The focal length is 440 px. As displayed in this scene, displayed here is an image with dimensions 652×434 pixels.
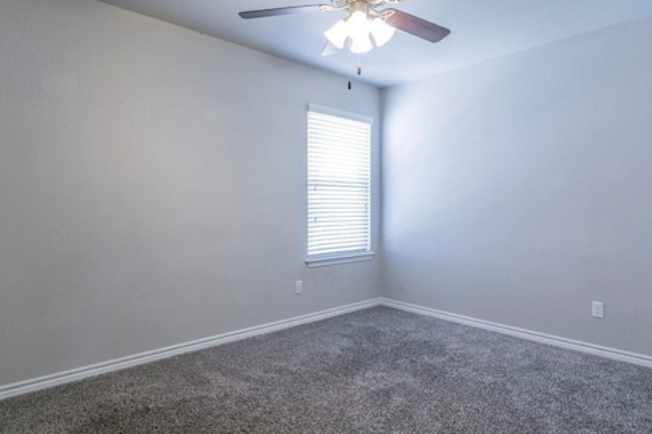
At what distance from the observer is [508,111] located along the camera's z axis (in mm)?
3678

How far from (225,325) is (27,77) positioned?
213 cm

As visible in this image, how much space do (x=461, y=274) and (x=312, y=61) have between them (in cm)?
235

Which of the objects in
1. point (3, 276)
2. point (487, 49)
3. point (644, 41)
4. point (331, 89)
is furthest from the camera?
point (331, 89)

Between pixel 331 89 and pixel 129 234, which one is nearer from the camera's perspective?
pixel 129 234

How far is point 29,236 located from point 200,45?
175cm

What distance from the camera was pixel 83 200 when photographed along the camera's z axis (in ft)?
9.03

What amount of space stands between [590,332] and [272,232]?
8.44ft

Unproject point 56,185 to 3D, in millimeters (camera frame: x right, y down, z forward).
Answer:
(-1629, -190, 2647)

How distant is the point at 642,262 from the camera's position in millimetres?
3009

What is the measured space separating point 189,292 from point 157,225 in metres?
0.56

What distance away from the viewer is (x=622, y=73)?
3049 mm

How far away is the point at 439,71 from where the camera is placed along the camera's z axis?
13.5ft

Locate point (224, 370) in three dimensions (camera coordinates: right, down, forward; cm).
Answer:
(-67, 101, 290)

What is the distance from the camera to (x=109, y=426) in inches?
85.3

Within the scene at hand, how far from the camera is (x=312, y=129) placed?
160 inches

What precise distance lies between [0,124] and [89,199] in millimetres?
615

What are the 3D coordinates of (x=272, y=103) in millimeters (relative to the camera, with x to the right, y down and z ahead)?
(-460, -970, 3725)

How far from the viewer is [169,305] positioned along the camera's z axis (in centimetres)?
317

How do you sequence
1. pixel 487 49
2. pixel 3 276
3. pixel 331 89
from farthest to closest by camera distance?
pixel 331 89 > pixel 487 49 > pixel 3 276

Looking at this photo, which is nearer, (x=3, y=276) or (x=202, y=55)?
(x=3, y=276)

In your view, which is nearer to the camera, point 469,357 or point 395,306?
point 469,357

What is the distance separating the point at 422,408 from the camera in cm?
237
